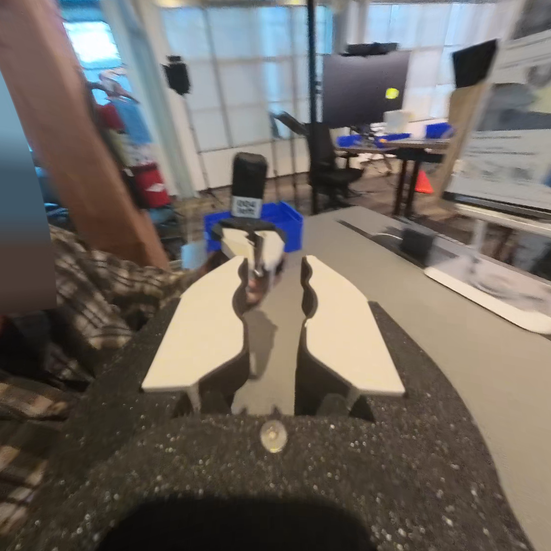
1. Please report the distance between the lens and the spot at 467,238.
2.17 m
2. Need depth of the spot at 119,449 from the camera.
0.05 m
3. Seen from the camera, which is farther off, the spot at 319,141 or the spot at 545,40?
The spot at 319,141
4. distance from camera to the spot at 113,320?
0.37 m
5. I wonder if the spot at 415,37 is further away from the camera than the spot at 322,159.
Yes
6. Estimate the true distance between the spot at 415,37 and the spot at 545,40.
6.98 m
